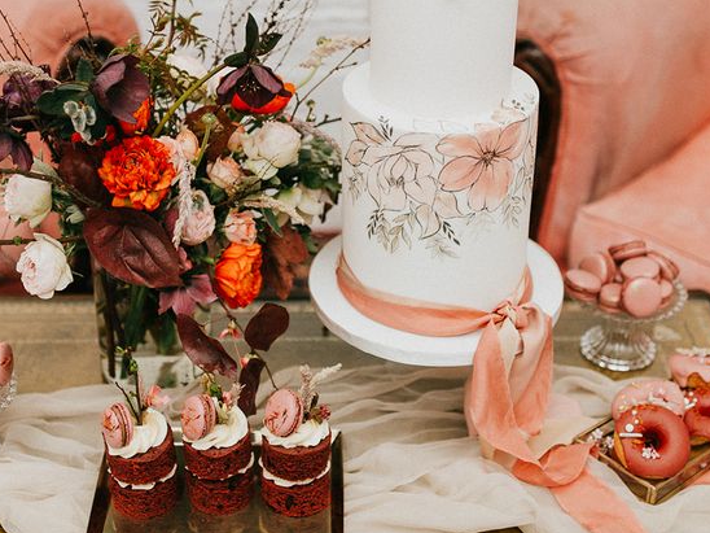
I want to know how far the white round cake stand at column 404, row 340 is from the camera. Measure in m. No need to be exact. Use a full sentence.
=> The depth of the white round cake stand at column 404, row 340 is 1.7 m.
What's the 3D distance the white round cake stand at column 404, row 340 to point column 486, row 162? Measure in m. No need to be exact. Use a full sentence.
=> Between the white round cake stand at column 404, row 340 and point column 486, row 162, the distance is 0.2 m.
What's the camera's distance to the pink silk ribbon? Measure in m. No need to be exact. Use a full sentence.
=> The camera is separated from the pink silk ribbon by 1.7 m.
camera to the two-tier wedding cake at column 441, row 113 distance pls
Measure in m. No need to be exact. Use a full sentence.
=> The two-tier wedding cake at column 441, row 113 has a depth from the camera of 1.7 m.
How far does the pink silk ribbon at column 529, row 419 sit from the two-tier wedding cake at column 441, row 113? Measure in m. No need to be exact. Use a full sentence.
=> The distance from the two-tier wedding cake at column 441, row 113 to the pink silk ribbon at column 529, row 419 is 0.3 m.
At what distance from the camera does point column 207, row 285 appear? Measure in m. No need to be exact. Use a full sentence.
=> The camera is separated from point column 207, row 285 by 1.6 m.
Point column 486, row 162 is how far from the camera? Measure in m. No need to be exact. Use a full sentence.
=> Measured from the camera, point column 486, row 162 is 1.6 m away.
